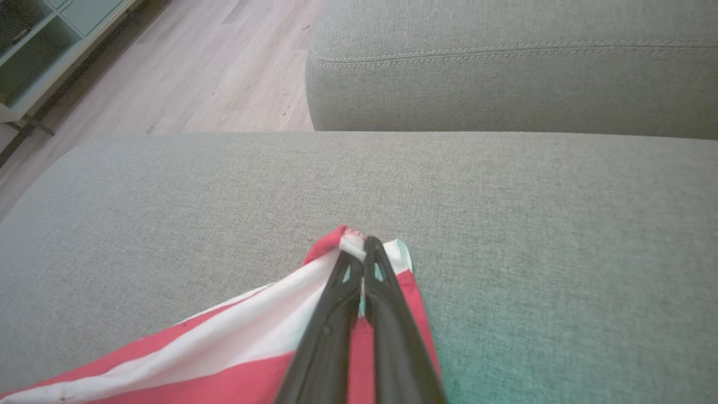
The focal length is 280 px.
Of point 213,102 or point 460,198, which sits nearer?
point 460,198

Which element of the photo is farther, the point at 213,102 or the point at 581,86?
the point at 213,102

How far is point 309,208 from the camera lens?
18.6 centimetres

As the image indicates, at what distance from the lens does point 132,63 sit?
1541 millimetres

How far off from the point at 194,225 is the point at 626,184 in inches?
10.80

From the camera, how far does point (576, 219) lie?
0.136 metres

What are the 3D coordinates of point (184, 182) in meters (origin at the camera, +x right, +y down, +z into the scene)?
(-0.154, -0.038, 0.242)

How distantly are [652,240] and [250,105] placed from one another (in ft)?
3.569

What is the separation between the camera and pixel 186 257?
193 mm

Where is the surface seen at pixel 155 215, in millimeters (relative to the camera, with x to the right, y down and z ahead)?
(-171, -8, 228)

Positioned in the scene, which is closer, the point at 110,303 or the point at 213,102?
the point at 110,303

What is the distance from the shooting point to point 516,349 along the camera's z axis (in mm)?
114

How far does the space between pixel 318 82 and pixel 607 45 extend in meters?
0.318

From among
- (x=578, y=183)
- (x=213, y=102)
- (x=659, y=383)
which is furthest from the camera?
(x=213, y=102)

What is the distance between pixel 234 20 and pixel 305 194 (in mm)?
1668

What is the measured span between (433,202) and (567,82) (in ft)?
0.769

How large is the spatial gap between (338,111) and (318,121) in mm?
43

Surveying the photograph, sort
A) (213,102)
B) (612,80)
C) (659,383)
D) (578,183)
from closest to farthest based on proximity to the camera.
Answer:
(659,383) < (578,183) < (612,80) < (213,102)

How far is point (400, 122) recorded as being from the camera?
13.94 inches

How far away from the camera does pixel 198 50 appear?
52.45 inches

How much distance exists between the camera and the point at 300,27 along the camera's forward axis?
112.4 cm

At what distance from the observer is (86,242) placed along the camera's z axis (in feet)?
0.792

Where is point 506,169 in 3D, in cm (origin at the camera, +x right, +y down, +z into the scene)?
(8.7, -3.3, 16.3)
